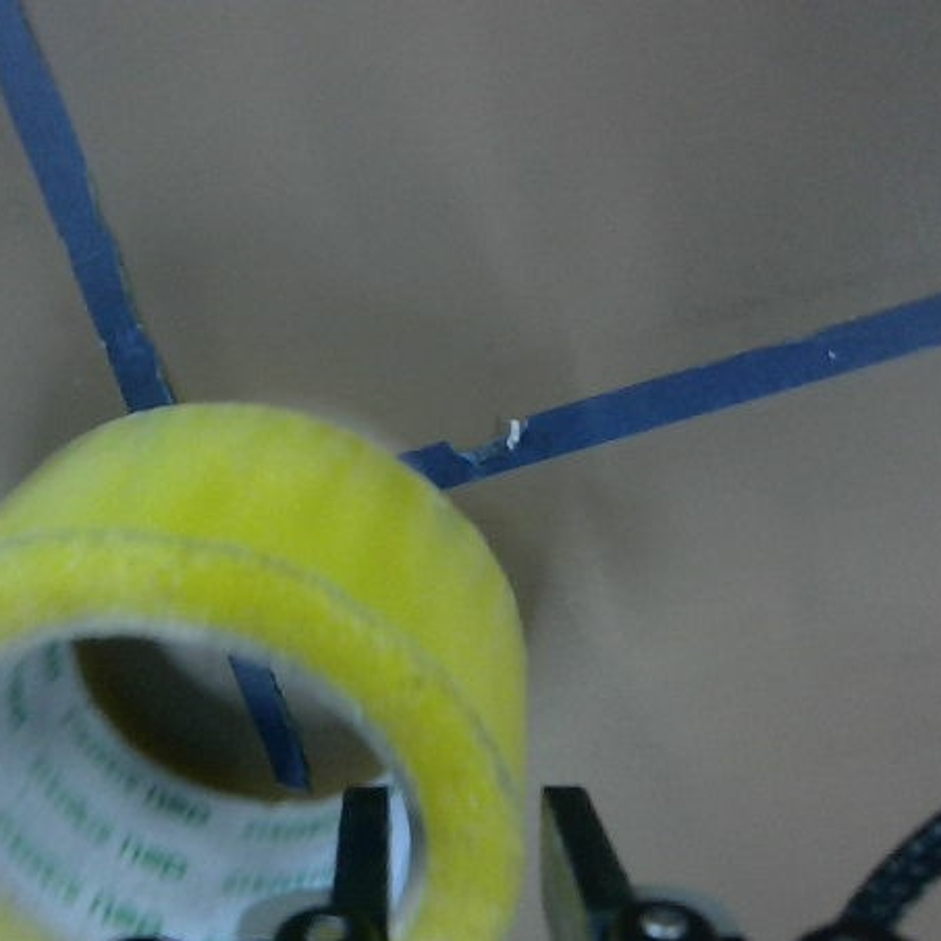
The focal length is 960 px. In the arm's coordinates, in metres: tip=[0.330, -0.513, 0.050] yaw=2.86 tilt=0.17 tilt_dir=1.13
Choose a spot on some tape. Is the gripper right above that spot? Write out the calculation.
Tape: at (57, 800)
Where the gripper would land: (463, 853)
Gap right in the image ≈ -0.075 m
Gap up in the image ≈ -0.001 m
Image right, in the arm's axes = (cos(yaw), sin(yaw)) = (cos(2.86), sin(2.86)) = (-0.961, 0.278)
Image up, in the arm's axes = (-sin(yaw), cos(yaw)) = (-0.278, -0.961)
Move = gap right × image right + gap up × image up = -0.075 × (-0.961, 0.278) + (-0.001) × (-0.278, -0.961) = (0.072, -0.020) m
Target = tip + move = (0.330, -0.513) + (0.072, -0.020) = (0.402, -0.533) m
Distance to move = √(0.072² + (-0.020)²) = 0.075 m
Lined up (within 0.02 m)? 0.075 ≥ 0.02, so no
